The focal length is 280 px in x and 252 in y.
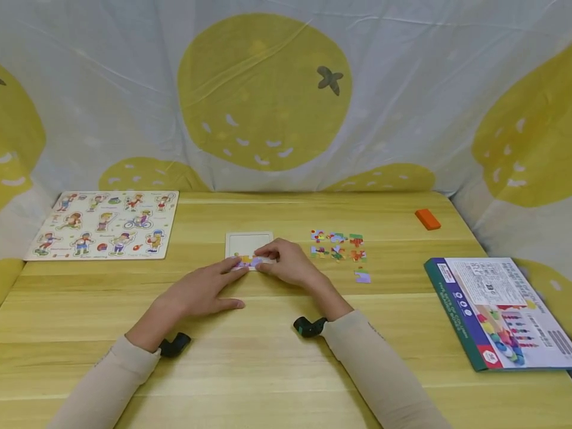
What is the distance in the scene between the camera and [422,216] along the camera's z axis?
0.73 metres

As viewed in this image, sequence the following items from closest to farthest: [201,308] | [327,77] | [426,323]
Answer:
[201,308] < [327,77] < [426,323]

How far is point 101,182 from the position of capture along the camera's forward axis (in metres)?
0.67

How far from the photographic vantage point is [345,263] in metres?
0.62

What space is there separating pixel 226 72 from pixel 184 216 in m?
0.36

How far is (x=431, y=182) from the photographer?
761mm

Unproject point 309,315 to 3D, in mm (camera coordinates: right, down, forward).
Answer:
(43, 209, 533)

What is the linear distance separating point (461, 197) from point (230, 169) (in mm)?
603

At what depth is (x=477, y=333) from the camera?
20.49 inches

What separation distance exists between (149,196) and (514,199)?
0.82m

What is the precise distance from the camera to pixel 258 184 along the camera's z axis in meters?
0.72

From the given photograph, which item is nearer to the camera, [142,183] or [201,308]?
[201,308]

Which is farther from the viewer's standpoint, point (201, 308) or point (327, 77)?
point (327, 77)

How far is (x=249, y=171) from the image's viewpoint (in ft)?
2.21

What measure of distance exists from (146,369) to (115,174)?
1.605ft

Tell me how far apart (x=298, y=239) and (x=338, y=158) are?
0.727 feet

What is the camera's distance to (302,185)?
727 mm

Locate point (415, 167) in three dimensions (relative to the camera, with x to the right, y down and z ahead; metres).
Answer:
(0.305, -0.125, 0.703)

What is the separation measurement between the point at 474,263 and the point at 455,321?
0.15 meters

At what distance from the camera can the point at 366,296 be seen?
23.68 inches

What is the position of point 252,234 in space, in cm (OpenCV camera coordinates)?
(-7.9, 5.2, 65.0)

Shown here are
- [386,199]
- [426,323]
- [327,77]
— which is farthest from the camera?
[386,199]
